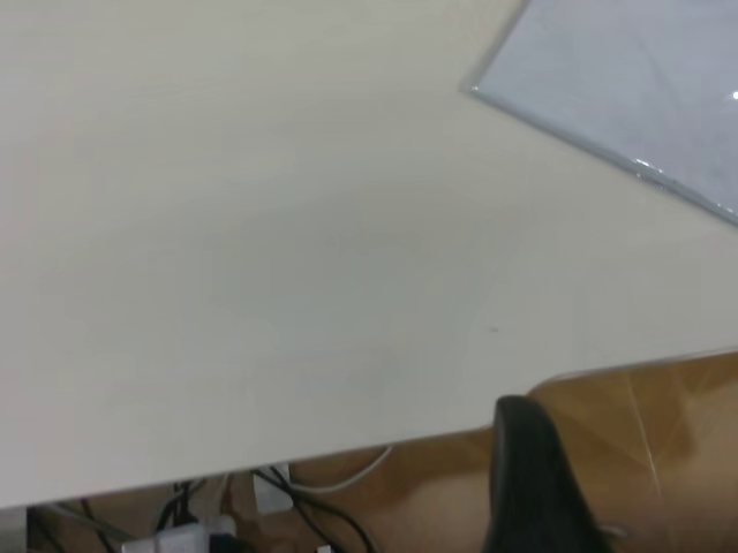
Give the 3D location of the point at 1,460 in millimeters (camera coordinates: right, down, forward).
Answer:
(-237, 111, 451)

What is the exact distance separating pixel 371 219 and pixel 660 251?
0.641 ft

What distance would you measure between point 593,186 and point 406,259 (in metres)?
0.140

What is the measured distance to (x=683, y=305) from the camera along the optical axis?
467mm

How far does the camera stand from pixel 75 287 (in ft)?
1.581

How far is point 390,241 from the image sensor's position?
48.5cm

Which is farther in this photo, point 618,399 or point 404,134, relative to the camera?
point 618,399

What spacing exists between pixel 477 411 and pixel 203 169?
254mm

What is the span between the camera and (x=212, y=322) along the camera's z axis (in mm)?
473

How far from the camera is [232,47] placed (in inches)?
20.86

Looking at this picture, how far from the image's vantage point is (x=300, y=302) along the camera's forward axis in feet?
1.557

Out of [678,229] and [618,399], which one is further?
[618,399]

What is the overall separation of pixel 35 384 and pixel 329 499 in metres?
0.751

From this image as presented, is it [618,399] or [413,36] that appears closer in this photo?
[413,36]

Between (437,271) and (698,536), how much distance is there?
3.008ft

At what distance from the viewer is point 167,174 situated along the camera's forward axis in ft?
1.651

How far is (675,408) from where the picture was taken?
3.948ft

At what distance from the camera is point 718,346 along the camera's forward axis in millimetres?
461

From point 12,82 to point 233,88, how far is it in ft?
0.541

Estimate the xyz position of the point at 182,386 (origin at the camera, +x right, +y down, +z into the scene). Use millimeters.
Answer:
(-126, 66, 461)

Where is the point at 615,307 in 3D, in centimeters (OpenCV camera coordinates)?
(15.7, 1.5, 46.8)
